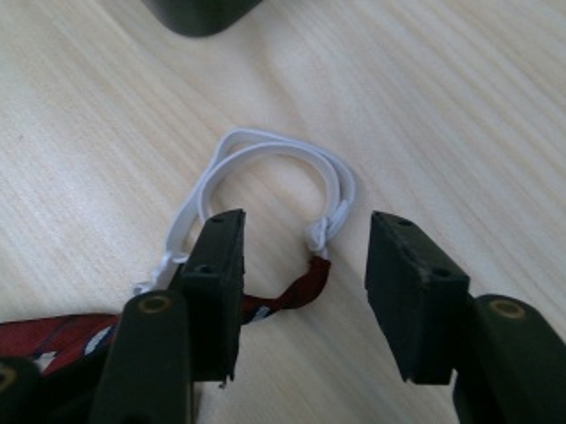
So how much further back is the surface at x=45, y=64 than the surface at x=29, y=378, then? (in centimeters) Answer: 8.7 centimeters
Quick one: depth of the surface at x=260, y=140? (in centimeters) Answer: 13.9 centimeters
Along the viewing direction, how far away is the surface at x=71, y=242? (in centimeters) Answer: 13.4 centimeters
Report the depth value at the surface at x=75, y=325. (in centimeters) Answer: 12.2 centimeters
